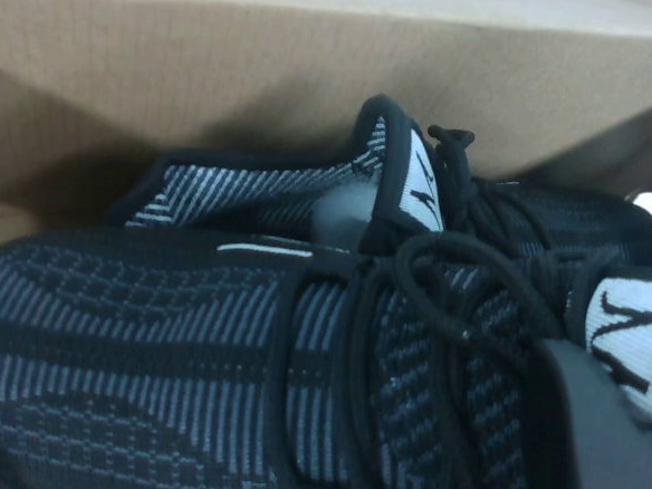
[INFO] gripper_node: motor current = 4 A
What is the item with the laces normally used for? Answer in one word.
Walking
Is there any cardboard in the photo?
Yes, behind the dark items.
distance camera the box wall at pixel (313,73)
Roughly is fine. Reply in plain English.
Maybe 234 millimeters.
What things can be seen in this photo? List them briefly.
Black patterned shoes with laces, a cardboard box, a grey gripper finger
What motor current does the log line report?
The log line reports a motor current of 4 A.
